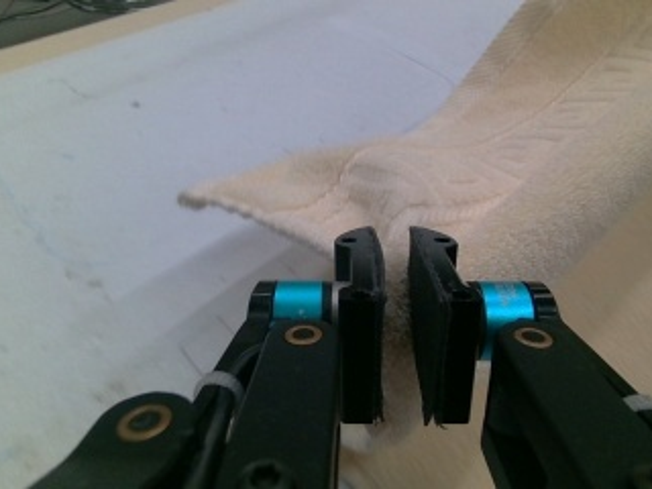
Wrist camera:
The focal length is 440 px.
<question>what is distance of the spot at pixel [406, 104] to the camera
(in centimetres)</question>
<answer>30.3 centimetres.</answer>
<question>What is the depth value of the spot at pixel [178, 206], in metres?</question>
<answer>0.236 metres.</answer>
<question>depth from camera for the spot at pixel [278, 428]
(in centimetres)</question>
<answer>5.4 centimetres.</answer>
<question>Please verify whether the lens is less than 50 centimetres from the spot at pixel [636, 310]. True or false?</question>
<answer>True.</answer>
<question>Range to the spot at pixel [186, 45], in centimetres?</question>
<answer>34.9 centimetres.</answer>
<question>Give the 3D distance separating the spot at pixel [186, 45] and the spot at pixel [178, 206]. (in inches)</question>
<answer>7.0 inches.</answer>
